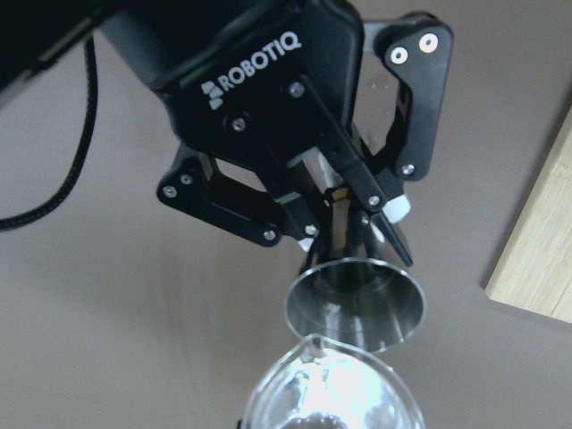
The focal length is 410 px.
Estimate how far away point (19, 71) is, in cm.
10.8
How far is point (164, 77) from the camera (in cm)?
13.8
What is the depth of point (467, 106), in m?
0.389
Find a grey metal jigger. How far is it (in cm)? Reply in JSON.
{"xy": [350, 297], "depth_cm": 16.7}
